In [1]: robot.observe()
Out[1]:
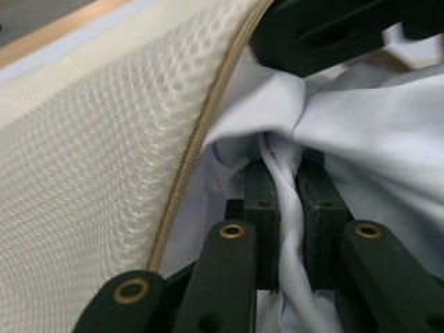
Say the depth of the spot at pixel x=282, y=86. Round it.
9cm.
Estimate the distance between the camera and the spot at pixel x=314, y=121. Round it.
9cm.
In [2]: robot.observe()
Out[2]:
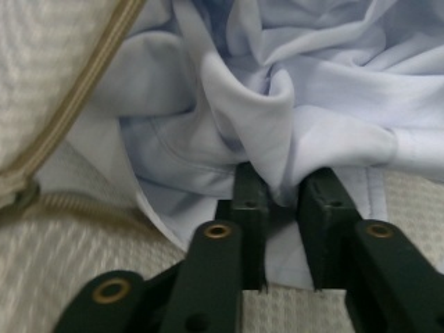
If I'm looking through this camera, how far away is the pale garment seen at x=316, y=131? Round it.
10cm.
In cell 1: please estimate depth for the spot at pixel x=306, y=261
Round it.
8cm.
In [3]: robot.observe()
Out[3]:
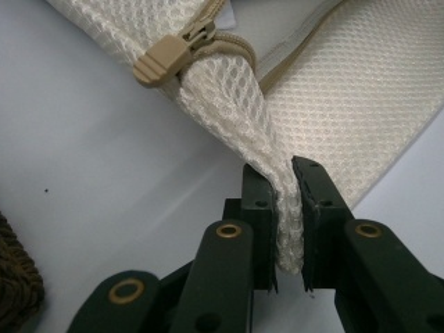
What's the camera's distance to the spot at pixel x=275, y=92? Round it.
12cm.
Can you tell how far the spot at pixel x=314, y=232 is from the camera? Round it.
7cm.
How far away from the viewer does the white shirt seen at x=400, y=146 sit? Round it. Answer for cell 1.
8cm.
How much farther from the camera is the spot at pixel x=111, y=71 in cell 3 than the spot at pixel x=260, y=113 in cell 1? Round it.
5cm.
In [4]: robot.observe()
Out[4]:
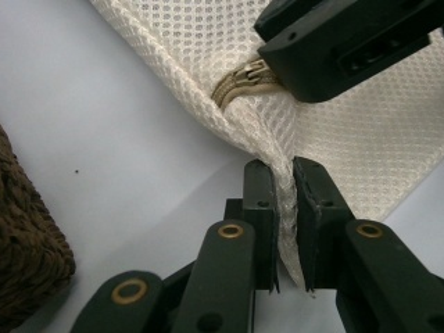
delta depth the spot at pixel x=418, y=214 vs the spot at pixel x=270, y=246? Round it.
4cm.
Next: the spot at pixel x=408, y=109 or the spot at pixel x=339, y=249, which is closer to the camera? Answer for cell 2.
The spot at pixel x=339, y=249.
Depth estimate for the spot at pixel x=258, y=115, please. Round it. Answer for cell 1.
9cm.
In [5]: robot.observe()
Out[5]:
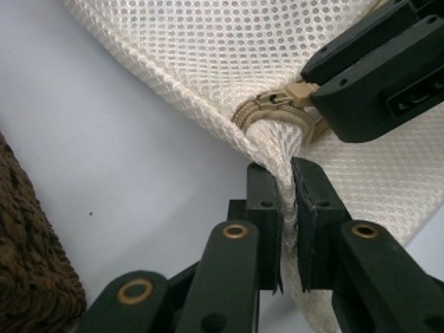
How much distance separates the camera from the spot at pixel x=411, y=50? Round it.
7cm.
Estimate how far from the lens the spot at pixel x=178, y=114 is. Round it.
15cm.
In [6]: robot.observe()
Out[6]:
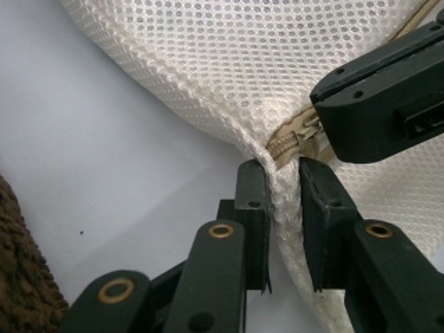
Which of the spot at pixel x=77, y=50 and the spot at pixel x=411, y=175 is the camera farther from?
The spot at pixel x=77, y=50.
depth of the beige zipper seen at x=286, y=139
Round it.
9cm.
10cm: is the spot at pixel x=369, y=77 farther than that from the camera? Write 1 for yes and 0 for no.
0
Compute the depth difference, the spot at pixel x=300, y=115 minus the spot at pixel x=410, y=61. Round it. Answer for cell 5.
2cm.
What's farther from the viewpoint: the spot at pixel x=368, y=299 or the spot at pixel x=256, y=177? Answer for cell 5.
The spot at pixel x=256, y=177.
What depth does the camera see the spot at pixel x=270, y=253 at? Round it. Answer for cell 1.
8cm.
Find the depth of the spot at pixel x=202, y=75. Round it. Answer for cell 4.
11cm.
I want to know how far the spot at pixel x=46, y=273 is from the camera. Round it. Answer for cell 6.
10cm.
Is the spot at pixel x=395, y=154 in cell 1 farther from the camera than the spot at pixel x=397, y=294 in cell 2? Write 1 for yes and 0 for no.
1
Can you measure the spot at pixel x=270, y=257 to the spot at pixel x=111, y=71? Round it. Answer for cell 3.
11cm.
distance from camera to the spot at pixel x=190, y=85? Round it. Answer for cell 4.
9cm.
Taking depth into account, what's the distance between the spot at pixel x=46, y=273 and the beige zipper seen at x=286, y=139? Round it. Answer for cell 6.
9cm.
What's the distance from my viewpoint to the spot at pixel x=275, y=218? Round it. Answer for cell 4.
7cm.
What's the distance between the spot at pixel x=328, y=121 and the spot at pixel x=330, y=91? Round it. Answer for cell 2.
2cm.
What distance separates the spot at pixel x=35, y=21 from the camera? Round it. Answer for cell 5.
20cm.
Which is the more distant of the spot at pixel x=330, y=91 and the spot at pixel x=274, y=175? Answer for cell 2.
The spot at pixel x=330, y=91.
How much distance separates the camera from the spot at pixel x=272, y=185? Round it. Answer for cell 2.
10cm.
